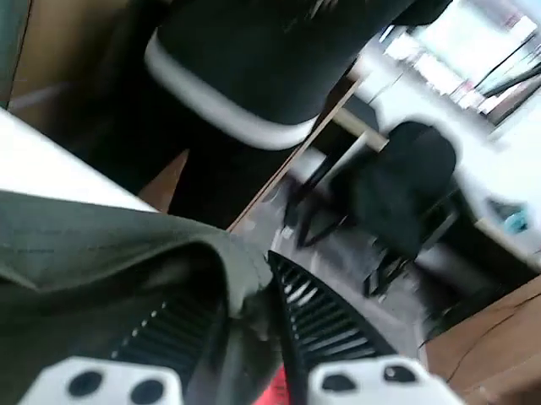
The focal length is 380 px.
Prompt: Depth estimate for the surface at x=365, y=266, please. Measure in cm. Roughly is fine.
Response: 218 cm

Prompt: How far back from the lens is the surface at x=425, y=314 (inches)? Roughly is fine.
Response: 86 in

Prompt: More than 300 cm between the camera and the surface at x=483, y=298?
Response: no

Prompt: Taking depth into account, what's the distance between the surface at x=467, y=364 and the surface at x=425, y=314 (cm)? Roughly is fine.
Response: 54 cm

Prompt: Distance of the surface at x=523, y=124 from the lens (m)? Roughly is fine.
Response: 2.00 m

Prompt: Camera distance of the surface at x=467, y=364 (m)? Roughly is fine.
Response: 1.66 m

